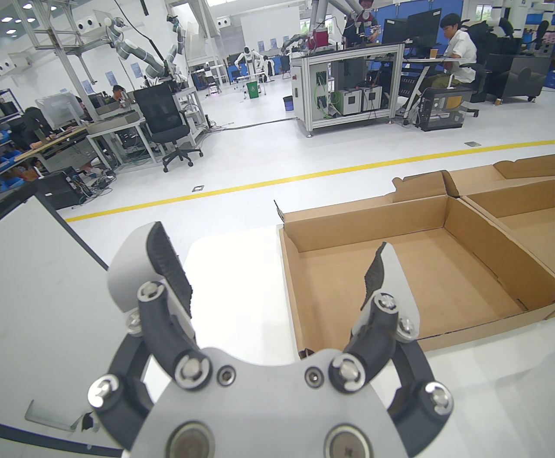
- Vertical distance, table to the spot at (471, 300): 0 cm
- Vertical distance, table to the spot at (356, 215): 5 cm
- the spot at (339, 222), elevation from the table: 4 cm
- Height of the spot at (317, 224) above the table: 5 cm
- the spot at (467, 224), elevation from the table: 3 cm
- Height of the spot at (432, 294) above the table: 0 cm
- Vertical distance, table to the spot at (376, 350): 23 cm
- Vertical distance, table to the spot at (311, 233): 3 cm
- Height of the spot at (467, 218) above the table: 4 cm
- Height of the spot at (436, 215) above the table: 2 cm
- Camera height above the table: 31 cm
